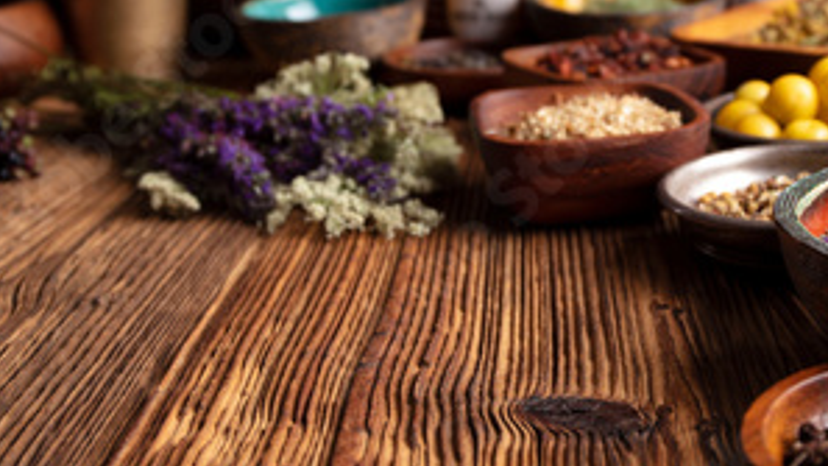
Report the depth value at the dried flower bunch at (282, 143). Roughly is fine.
0.99 m
